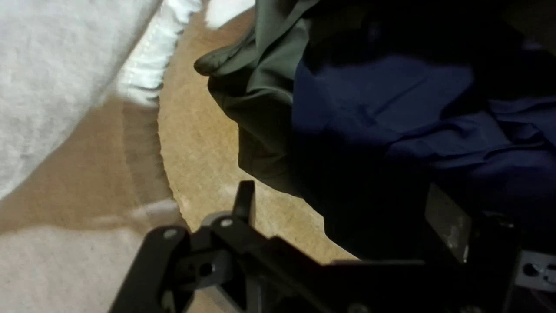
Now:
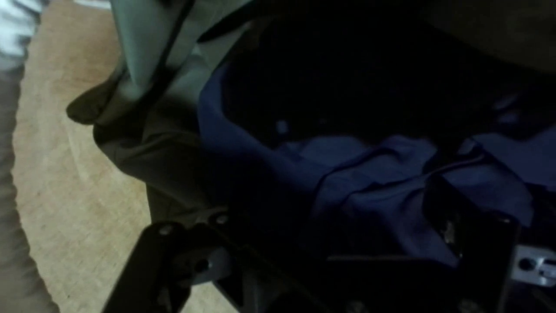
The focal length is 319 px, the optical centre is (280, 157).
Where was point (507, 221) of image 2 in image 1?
on the gripper
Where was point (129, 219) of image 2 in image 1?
[219, 193]
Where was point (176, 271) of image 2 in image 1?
on the gripper
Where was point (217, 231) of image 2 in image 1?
on the gripper
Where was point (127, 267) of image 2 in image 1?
on the gripper
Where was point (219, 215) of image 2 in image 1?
on the gripper
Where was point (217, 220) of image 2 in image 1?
on the gripper
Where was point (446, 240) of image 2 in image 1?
on the gripper
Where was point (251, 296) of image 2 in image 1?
on the gripper
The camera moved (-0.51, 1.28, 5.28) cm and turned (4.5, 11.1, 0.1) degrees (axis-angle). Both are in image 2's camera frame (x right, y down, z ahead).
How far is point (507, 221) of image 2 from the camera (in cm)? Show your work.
Match in image 1: it moves with the camera, so can't triangulate
Depth by eye: about 11.4 cm
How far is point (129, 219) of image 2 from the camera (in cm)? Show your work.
Match in image 1: (219, 193)
Lens distortion: small
With the camera's turn undone = (219, 193) rotated by (-4.5, -11.1, -0.1) degrees = (150, 222)
Parallax in x = 150 - 129 = 21 px
Pixels from centre = 150 - 280 = -130 px
Depth = (focal length * move right - pixels from centre * move ahead) / parallax = (319 * (-0.51) - (-130) * 5.28) / 21 = (-162.69 - (-686.4)) / 21 = 523.71 / 21 = 24.9 cm
